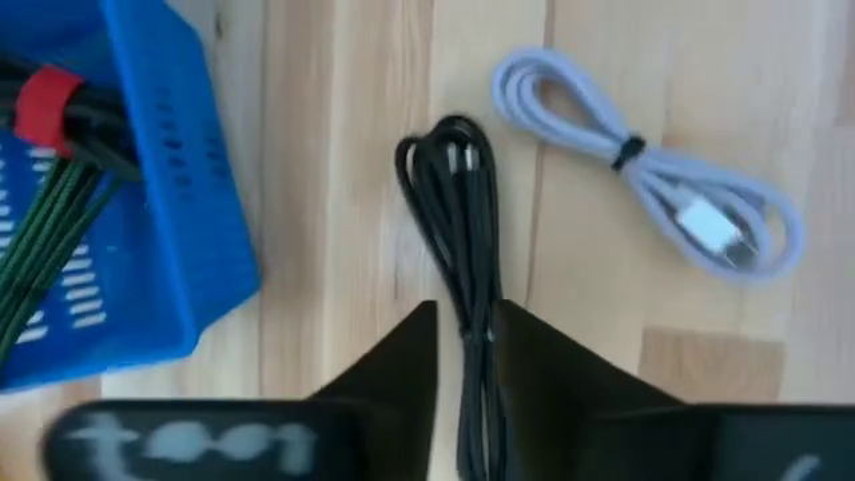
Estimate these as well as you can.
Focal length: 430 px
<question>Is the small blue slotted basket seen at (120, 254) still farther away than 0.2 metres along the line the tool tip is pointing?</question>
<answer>No</answer>
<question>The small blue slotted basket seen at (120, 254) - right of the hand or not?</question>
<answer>No</answer>
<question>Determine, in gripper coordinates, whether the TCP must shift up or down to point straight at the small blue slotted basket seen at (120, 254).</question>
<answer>Down</answer>
